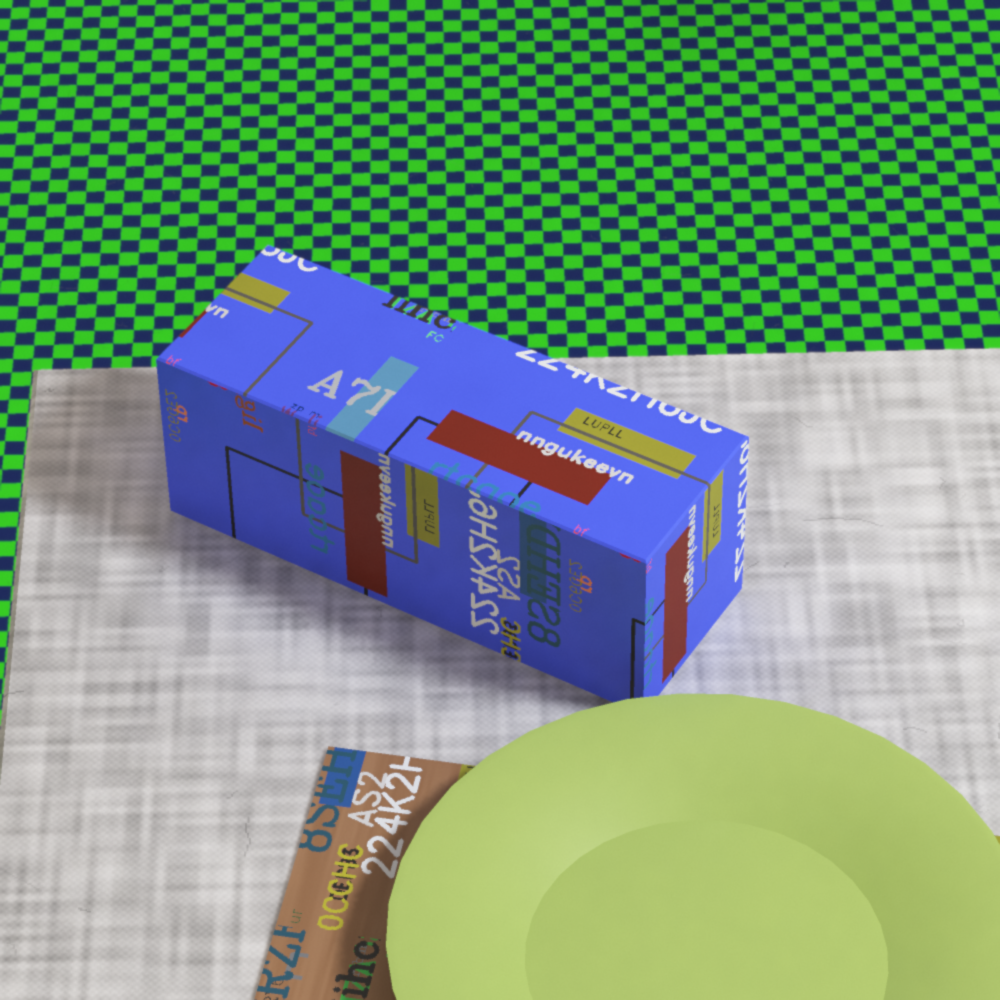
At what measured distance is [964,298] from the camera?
282.6cm

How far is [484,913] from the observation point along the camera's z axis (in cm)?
122.6

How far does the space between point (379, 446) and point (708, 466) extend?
10.7 centimetres

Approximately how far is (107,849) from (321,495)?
0.142m

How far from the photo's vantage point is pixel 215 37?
305.0cm

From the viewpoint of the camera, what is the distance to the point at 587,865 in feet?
4.089

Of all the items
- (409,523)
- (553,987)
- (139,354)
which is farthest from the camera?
(139,354)

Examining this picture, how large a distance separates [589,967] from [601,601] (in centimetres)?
12.4

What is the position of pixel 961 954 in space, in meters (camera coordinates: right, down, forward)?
(0.141, 0.139, 1.209)

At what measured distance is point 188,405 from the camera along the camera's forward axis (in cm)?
132.5

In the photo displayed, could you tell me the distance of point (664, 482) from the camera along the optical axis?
1.273m

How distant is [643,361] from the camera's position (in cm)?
142.1

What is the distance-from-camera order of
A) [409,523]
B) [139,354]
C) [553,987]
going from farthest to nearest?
[139,354] > [409,523] > [553,987]

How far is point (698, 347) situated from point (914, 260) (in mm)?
183

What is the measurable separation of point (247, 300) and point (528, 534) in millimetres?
140

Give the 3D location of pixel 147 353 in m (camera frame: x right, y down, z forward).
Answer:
(-0.248, -0.103, 2.793)

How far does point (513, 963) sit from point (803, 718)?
0.427 ft

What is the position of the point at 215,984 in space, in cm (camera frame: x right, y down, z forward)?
(-8.8, 14.9, 122.1)

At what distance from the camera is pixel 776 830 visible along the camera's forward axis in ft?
4.119

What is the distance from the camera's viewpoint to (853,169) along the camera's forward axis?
292.9cm

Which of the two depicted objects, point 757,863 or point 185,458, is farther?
point 185,458
